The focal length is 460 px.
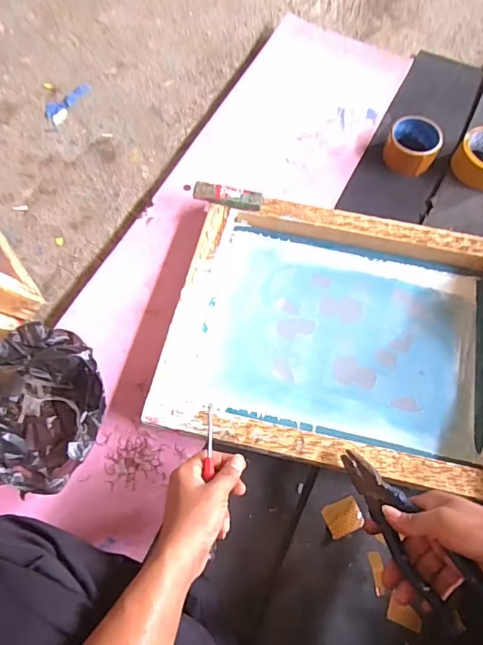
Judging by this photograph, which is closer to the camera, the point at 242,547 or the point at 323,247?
the point at 242,547

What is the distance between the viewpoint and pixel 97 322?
2.183ft

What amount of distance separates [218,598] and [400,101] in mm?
838

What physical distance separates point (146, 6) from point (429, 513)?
1036 millimetres

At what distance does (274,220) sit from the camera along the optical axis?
2.294ft

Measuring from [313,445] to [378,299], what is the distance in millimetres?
243

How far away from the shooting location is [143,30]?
0.919m

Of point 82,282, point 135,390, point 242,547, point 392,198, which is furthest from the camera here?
point 392,198

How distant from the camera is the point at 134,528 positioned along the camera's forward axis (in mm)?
567

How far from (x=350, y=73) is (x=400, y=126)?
0.165 meters

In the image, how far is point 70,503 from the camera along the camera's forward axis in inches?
22.39

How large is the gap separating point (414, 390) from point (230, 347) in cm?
25.8

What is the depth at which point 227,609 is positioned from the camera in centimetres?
52.8

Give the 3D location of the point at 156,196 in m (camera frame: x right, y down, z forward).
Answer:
(-0.138, -0.203, 0.747)

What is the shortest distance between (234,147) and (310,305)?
0.316 metres

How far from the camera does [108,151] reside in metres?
0.803

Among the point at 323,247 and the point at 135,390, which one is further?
the point at 323,247

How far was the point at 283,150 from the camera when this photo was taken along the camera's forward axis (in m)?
0.789

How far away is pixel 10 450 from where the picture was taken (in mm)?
495

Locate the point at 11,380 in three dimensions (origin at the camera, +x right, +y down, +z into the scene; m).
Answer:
(-0.250, 0.063, 0.503)

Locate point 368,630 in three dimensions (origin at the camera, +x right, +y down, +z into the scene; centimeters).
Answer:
(14.3, 34.7, 52.2)

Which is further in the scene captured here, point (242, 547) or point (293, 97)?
point (293, 97)

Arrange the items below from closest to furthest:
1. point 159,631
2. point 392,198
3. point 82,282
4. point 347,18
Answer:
point 159,631
point 82,282
point 392,198
point 347,18
